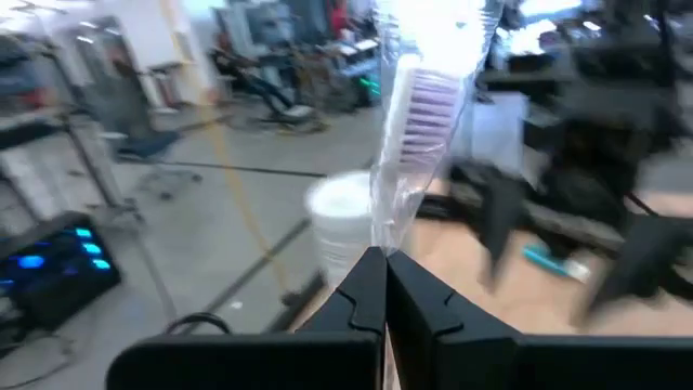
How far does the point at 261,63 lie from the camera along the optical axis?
14.251 ft

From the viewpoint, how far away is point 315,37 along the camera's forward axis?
4.44 metres

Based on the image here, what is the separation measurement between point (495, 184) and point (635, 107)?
0.09 metres

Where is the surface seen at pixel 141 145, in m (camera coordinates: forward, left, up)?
(3.072, 1.834, 0.465)

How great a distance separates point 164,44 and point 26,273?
371.8 centimetres

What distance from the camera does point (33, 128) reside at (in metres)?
2.31

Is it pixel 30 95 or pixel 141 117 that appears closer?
pixel 30 95

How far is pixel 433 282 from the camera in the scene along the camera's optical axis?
0.261 feet

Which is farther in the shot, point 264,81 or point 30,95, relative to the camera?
point 264,81

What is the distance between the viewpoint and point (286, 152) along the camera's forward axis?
3.79 meters

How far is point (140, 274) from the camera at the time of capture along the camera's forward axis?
7.257 feet

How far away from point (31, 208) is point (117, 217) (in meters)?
0.53

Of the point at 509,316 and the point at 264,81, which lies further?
the point at 264,81

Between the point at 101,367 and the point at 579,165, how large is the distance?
2035 millimetres

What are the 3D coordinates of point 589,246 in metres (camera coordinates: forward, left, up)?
(0.225, -0.155, -0.031)

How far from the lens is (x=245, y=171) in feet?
11.48

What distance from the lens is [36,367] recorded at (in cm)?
165.4

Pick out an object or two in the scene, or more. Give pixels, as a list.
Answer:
- wrapped toothbrush [417, 119]
